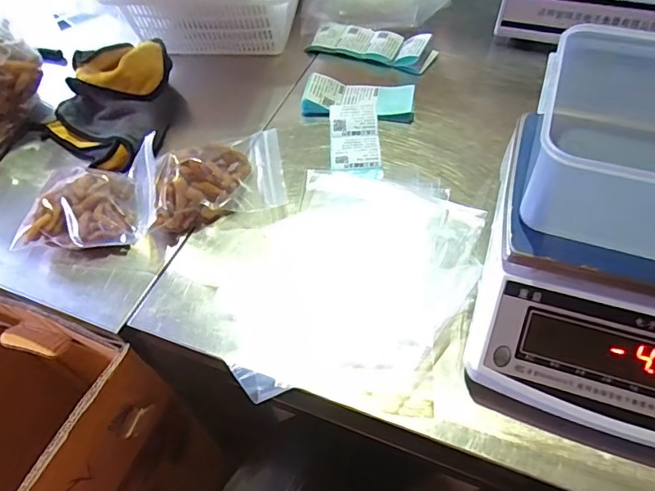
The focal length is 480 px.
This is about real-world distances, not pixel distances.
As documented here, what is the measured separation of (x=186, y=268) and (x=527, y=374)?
36.1 centimetres

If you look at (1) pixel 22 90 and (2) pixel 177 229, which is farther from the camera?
(1) pixel 22 90

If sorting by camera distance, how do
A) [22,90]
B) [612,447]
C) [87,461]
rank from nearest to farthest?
[612,447] → [87,461] → [22,90]

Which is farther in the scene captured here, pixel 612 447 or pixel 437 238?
pixel 437 238

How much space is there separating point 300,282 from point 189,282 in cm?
12.1

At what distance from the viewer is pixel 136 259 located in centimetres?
55.1

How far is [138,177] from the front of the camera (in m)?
0.574

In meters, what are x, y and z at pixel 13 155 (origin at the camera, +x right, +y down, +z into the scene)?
(-0.429, -0.123, 0.656)

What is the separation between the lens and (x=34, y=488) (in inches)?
17.13

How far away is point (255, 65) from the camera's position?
776mm

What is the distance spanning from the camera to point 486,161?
0.616m

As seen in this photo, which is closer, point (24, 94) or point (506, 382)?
point (506, 382)

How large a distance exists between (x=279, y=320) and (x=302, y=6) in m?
0.642

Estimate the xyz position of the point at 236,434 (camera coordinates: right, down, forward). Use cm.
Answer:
(-14.9, 31.0, 78.6)

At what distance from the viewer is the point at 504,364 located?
1.342 ft

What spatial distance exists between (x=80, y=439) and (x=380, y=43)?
0.669m

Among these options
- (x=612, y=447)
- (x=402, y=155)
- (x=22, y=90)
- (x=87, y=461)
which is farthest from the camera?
(x=22, y=90)

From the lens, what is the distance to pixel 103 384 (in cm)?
48.8

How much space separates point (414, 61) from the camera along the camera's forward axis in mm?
726

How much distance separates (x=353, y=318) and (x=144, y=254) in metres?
0.254

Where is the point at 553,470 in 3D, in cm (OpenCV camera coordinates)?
(18.6, 18.5, 39.4)

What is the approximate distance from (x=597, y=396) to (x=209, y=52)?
2.375 feet

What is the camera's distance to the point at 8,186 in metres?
0.652
